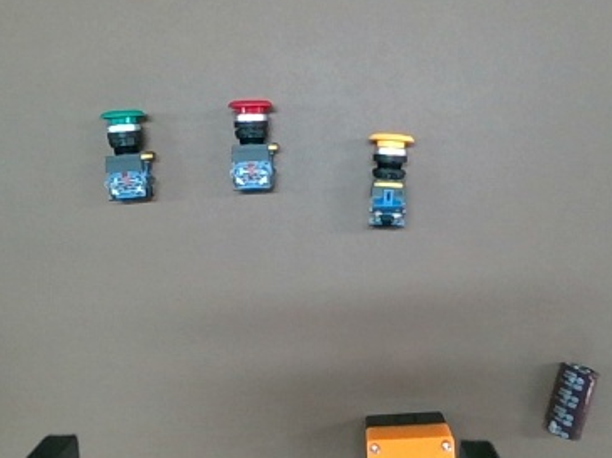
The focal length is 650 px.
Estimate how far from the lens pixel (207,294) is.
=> ~0.599 metres
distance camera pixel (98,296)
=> ~0.606 metres
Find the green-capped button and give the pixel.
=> (126,150)
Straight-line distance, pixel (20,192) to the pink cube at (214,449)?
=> pink cube not found
